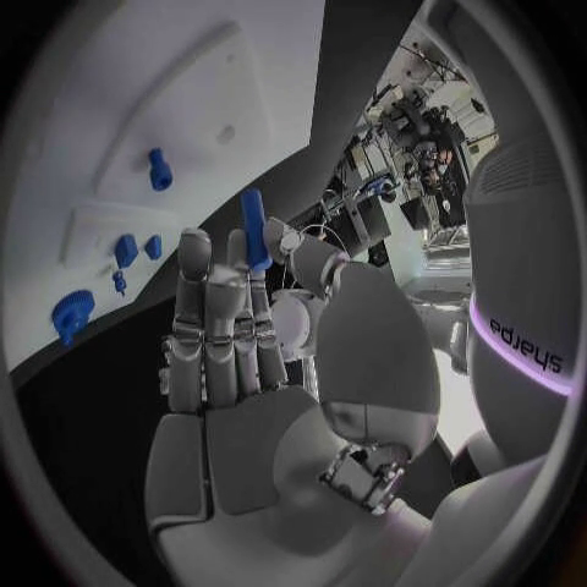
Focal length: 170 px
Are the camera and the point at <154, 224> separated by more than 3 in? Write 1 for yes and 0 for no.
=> 1
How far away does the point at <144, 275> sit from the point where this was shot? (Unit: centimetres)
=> 20.5
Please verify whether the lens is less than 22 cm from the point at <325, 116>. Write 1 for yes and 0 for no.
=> 1
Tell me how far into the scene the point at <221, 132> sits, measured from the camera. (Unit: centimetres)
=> 9.3
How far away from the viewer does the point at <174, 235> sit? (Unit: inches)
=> 7.0
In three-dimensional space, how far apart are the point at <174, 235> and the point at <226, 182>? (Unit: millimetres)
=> 92
